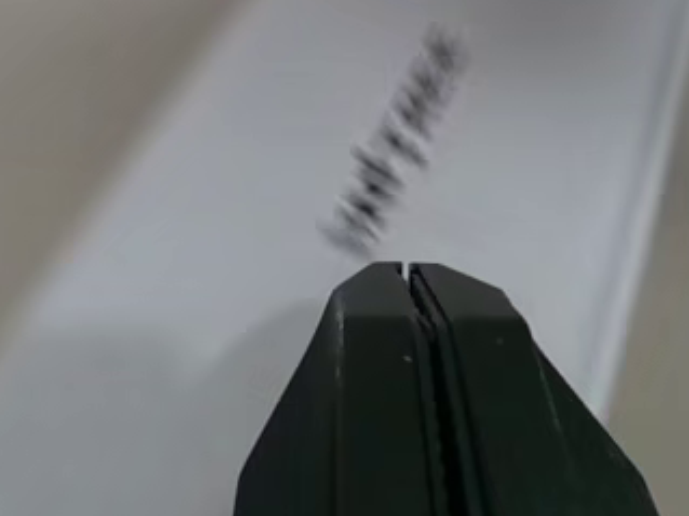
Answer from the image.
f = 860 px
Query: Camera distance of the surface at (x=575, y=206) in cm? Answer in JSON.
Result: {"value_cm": 13.1}
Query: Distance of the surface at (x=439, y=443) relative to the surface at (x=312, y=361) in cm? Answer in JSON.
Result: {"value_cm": 1.4}
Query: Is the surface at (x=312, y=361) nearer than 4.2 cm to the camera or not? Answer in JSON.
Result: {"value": false}
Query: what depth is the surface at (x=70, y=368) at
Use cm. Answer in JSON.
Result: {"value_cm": 11.6}
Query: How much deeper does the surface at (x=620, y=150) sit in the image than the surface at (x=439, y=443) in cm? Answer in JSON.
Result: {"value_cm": 7.3}
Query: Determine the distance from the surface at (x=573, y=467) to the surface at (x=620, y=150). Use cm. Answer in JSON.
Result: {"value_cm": 8.6}
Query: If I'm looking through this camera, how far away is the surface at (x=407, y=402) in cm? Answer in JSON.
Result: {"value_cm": 6.7}
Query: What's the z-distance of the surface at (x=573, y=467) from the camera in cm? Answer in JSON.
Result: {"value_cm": 6.4}
